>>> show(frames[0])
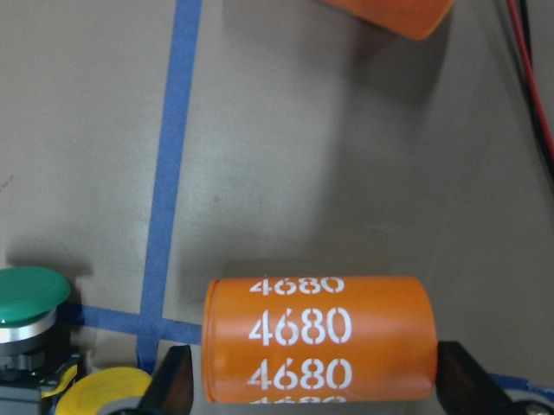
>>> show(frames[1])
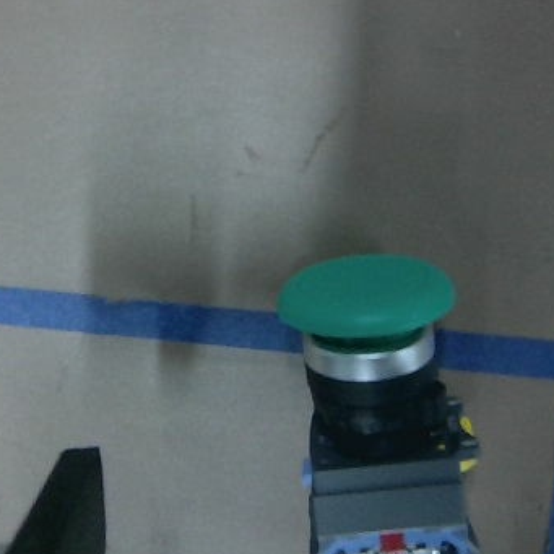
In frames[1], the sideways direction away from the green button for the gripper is left.
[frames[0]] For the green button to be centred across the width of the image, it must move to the right.
